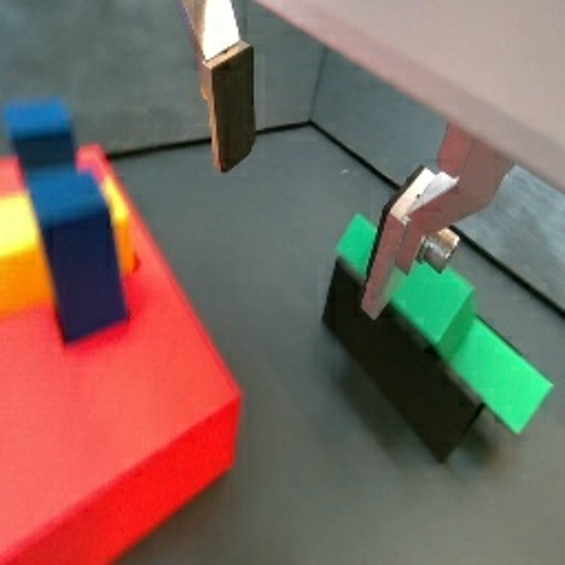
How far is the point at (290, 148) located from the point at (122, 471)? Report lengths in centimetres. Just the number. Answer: 42.6
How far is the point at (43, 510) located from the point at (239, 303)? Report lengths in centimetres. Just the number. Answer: 18.1
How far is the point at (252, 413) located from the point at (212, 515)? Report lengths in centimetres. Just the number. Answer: 5.5
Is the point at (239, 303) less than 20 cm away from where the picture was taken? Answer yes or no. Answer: No.
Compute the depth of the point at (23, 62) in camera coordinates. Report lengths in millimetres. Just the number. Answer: 353
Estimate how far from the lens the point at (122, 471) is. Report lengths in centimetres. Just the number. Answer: 14.1
